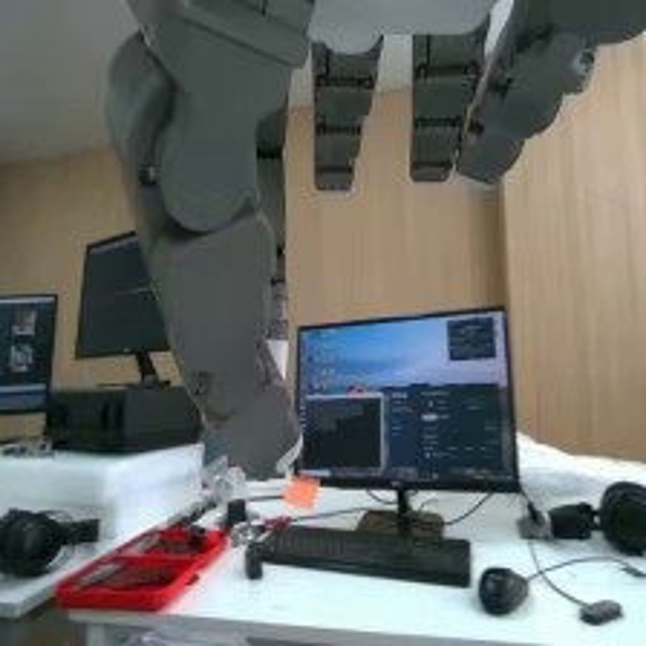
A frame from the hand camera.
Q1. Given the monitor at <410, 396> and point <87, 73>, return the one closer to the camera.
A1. The monitor at <410, 396>.

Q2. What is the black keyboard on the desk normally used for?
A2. It is used for typing text and commands into a computer.

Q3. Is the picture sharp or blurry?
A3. Somewhat blurry, with little fine detail.

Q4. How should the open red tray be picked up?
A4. Keep it level and hold it by its sides so the items inside don't spill out.

